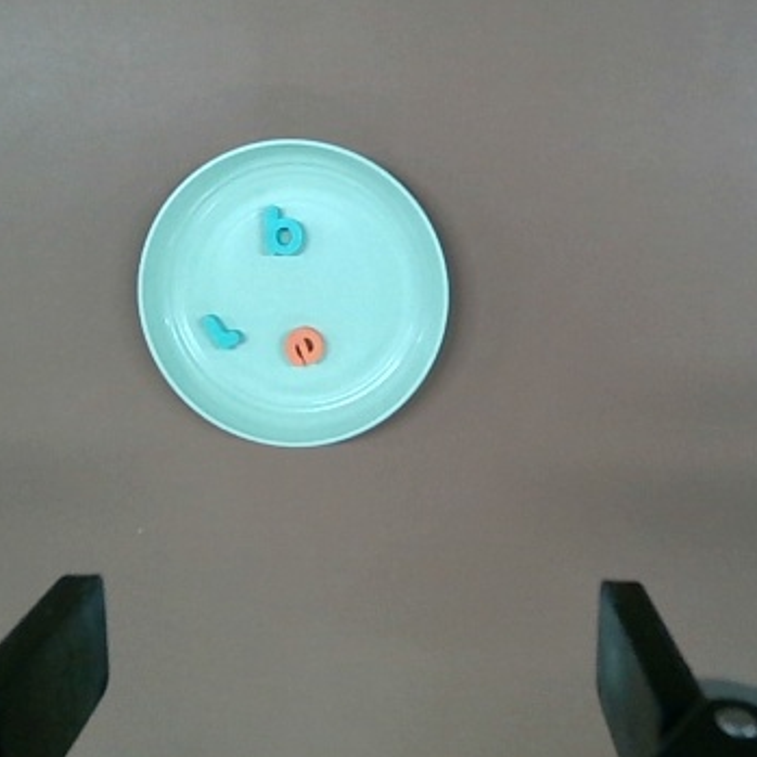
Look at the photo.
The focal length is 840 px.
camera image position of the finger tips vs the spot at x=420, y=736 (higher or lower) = higher
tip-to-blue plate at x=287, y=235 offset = left by 69 millimeters; up by 53 millimeters; forward by 393 millimeters
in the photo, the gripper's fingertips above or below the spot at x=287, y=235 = below
